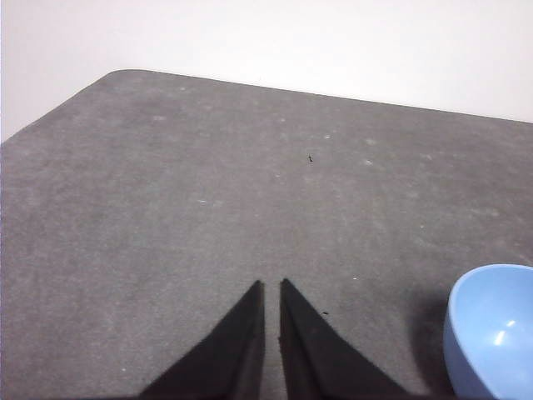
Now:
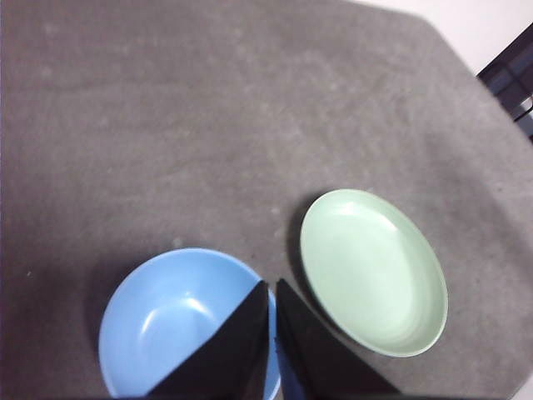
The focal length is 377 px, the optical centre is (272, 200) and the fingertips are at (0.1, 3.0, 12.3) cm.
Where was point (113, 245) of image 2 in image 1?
[431, 280]
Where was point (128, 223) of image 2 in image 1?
[444, 268]
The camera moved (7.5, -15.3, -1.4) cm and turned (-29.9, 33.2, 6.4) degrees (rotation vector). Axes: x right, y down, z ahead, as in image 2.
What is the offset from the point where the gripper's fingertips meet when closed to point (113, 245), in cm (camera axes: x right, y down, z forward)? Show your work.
Match in image 1: (431, 280)
Lens distortion: small
Without the rotation = (431, 280) rotated by (29.9, -33.2, -6.4) degrees = (196, 68)
Disparity in y = 68 - 245 = -177 px
Pixels from centre = 68 - 200 = -132 px
Depth = (focal length * move down - pixels from centre * move ahead) / disparity = (377 * (-15.3) - (-132) * (-1.4)) / (-177) = (-5768.1 - 184.8) / (-177) = -5952.9 / (-177) = 33.6 cm
Right of the camera = (x - centre x) * depth / focal length = (113 - 272) * 33.6 / 377 = -14.2 cm
Down from the camera = (y - centre y) * depth / focal length = (245 - 200) * 33.6 / 377 = 4.0 cm
Offset = (right, down, depth) - fingertips = (-14.2, 4.0, 33.6) - (0.1, 3.0, 12.3) = (-14.3, 1.0, 21.3) cm
Between the fingers? no
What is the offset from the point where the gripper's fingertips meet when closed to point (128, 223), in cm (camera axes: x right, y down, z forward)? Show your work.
Match in image 1: (444, 268)
Lens distortion: small
Without the rotation = (444, 268) rotated by (29.9, -33.2, -6.4) degrees = (207, 55)
Disparity in y = 55 - 223 = -168 px
Pixels from centre = 55 - 200 = -145 px
Depth = (focal length * move down - pixels from centre * move ahead) / disparity = (377 * (-15.3) - (-145) * (-1.4)) / (-168) = (-5768.1 - 203) / (-168) = -5971.1 / (-168) = 35.5 cm
Right of the camera = (x - centre x) * depth / focal length = (128 - 272) * 35.5 / 377 = -13.6 cm
Down from the camera = (y - centre y) * depth / focal length = (223 - 200) * 35.5 / 377 = 2.2 cm
Offset = (right, down, depth) - fingertips = (-13.6, 2.2, 35.5) - (0.1, 3.0, 12.3) = (-13.7, -0.8, 23.2) cm
Between the fingers? no
